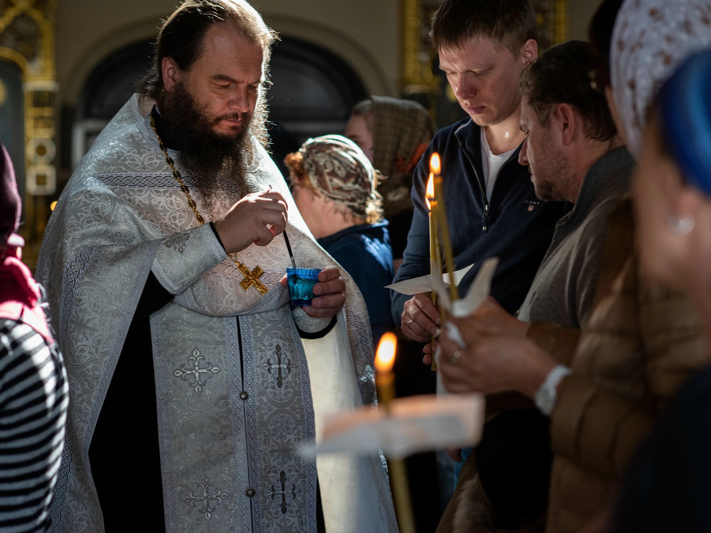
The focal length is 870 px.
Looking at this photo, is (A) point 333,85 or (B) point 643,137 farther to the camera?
(A) point 333,85

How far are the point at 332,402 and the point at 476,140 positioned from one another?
0.92 m

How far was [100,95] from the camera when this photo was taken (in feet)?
27.6

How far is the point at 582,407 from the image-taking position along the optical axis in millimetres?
1289

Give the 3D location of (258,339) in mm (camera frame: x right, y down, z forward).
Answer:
(-286, 213, 2564)

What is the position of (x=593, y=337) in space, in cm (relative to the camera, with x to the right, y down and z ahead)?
(37, 11, 138)

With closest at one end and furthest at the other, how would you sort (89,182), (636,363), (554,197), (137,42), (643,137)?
(643,137), (636,363), (554,197), (89,182), (137,42)

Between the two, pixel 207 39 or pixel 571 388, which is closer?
pixel 571 388

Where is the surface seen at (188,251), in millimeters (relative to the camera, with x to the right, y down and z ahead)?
(-463, -43, 2420)

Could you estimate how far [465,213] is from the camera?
8.70 feet

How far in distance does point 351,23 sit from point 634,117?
7.53 meters

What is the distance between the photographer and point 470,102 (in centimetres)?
262

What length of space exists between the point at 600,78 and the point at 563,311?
47cm

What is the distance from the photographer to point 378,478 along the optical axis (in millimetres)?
2660

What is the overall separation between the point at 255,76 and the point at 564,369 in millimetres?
1663

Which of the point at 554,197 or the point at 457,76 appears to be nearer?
the point at 554,197

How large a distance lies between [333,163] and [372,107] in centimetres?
94

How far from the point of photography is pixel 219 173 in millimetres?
2724

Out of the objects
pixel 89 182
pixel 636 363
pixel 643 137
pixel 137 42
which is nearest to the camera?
pixel 643 137

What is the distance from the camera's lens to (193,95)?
8.85ft

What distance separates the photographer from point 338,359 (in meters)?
2.67

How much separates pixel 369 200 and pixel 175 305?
116cm

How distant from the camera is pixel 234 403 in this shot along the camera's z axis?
98.5 inches
